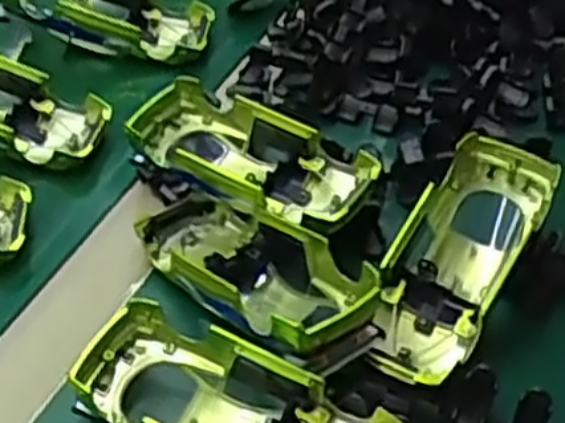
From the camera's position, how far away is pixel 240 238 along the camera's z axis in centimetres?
45.5

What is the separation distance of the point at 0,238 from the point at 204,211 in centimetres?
10.5

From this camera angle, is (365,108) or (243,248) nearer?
(243,248)

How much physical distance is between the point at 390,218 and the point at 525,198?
73 millimetres

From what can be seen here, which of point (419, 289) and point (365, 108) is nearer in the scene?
point (419, 289)

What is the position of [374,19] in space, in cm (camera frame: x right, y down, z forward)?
(5.7, -11.8, 57.4)

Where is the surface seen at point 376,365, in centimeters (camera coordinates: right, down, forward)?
(4.1, 6.8, 40.5)

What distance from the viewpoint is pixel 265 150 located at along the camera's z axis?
0.500 meters

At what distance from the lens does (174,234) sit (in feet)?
1.527

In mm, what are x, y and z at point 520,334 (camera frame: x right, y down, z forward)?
(117, 61, 452)

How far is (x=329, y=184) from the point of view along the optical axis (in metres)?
0.476

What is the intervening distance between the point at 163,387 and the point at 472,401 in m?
0.135

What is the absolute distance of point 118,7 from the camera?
2.025 feet

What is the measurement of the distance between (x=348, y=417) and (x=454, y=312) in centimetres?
8.7

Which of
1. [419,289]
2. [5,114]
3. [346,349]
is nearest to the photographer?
[346,349]

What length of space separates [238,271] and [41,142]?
0.160 m

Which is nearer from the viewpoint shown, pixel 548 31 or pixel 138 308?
pixel 138 308

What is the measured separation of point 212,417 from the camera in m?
0.387

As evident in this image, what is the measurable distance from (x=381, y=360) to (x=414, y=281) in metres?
0.047

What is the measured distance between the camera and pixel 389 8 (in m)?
0.580

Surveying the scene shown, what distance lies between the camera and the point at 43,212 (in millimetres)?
503

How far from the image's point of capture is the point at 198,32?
0.610 metres

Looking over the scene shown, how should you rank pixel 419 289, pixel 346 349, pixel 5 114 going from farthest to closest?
pixel 5 114
pixel 419 289
pixel 346 349
